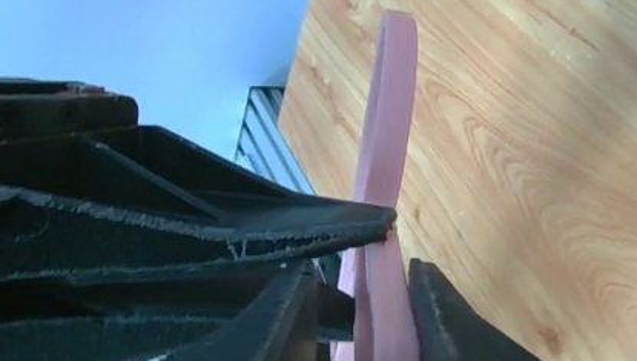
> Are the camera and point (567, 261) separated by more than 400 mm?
no
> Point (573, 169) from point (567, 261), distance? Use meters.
Roughly 0.047 m.
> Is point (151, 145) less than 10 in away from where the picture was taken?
yes
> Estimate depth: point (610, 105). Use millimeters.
Depth: 295 mm.
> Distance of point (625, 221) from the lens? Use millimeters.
Looks like 293 mm.
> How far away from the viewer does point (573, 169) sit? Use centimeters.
Estimated at 31.8 cm.
